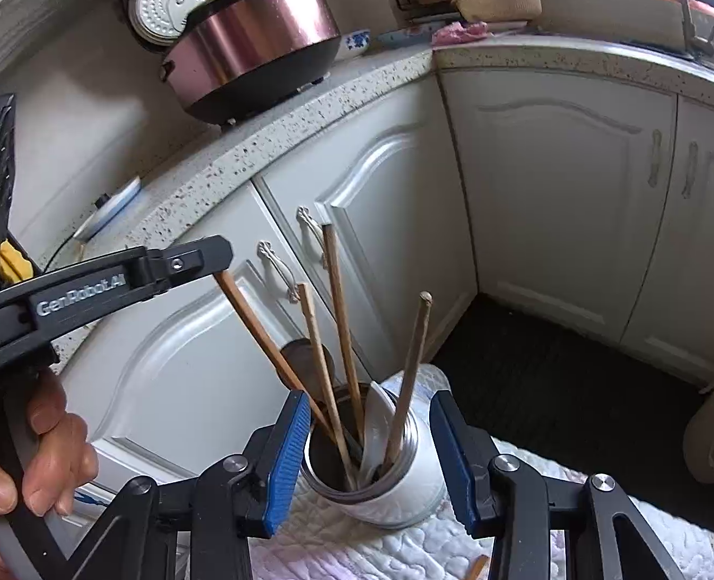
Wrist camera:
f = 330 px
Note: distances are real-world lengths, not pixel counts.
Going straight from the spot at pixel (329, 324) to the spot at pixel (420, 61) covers 49.1 cm.
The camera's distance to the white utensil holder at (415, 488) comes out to 19.8 cm.
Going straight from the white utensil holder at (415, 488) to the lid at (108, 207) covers 55.1 cm.
